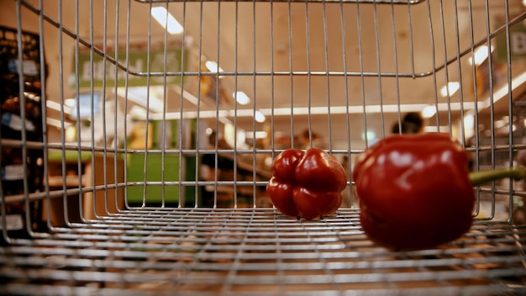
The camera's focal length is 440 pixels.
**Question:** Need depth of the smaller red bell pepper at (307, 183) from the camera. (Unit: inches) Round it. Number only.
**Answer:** 19

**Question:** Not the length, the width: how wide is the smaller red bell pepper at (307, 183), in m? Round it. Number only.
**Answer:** 0.09

